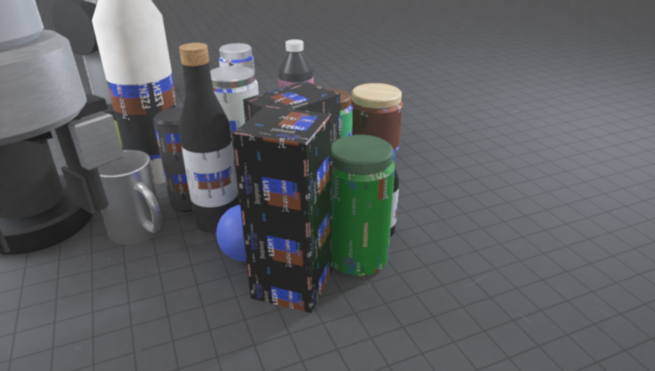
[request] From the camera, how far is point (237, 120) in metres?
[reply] roughly 0.835 metres
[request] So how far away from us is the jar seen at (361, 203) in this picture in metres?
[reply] roughly 0.509 metres
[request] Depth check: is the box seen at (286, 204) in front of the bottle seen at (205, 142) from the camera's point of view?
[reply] yes
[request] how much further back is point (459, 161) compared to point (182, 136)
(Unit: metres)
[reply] roughly 0.225 metres
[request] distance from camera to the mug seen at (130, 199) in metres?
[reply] roughly 0.590 metres
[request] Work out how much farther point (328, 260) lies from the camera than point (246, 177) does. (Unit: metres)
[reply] roughly 0.096 metres
